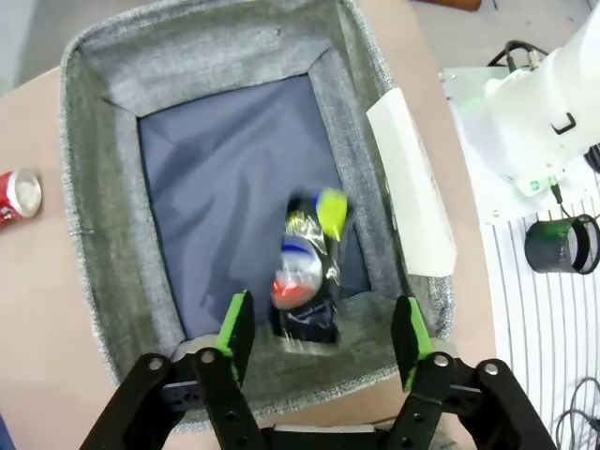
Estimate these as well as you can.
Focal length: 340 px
The surface at (523, 36) vs the black can at (307, 272): is the first one nearer the camera? (yes/no) Answer: No.
Give me the depth of the table at (55, 319). Measure in metres. Answer: 0.278
Guess how far the surface at (204, 387) is from the lens. Measure in metres. Answer: 0.085
the depth at the surface at (259, 149)? Measure in metres. Answer: 0.288
